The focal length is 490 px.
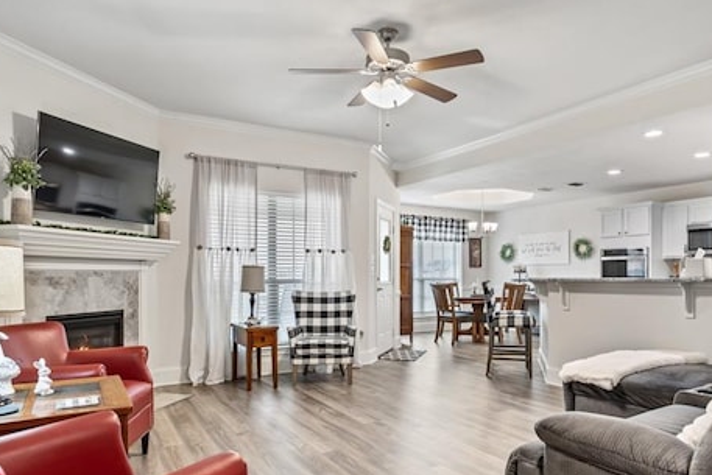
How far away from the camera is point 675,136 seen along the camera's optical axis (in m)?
4.50

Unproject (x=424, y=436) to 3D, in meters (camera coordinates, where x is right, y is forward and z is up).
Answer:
(0.46, 3.22, -1.34)

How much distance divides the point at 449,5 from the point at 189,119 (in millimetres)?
3052

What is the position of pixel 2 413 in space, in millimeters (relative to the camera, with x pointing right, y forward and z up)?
(-1301, 1835, -652)

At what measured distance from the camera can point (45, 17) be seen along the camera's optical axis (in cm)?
319

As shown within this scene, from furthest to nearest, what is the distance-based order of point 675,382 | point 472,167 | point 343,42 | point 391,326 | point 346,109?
point 391,326
point 472,167
point 346,109
point 343,42
point 675,382

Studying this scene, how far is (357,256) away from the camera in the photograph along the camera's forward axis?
5805 mm

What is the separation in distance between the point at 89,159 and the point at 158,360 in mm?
1955

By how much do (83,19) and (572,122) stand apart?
3.93 meters

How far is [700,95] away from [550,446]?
3294mm

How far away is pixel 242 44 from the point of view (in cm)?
342

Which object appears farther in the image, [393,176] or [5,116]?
[393,176]

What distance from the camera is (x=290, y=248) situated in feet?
18.0

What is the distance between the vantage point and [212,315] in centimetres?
490

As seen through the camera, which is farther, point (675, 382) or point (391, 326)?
point (391, 326)

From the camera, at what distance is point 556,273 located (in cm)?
882

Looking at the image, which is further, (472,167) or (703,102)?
(472,167)

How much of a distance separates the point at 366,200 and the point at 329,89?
193 cm

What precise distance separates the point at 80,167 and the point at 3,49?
0.88 meters

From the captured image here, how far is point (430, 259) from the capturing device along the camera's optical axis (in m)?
9.49

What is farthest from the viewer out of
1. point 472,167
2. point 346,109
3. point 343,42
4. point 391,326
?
point 391,326

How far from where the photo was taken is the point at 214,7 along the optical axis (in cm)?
297

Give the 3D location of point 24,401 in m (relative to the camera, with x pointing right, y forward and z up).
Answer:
(-1.37, 2.06, -0.68)
